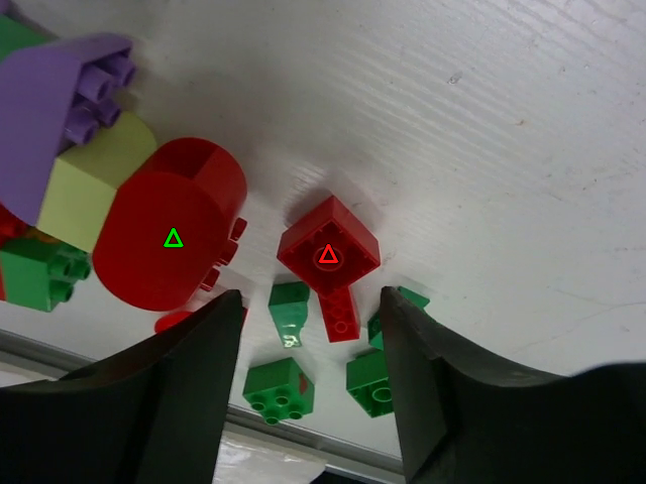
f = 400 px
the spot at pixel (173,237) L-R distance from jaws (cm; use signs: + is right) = -4.7
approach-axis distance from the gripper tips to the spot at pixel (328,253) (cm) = 2.9
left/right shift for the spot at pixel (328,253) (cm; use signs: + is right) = 0.7
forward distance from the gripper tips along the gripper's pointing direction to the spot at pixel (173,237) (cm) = 0.9
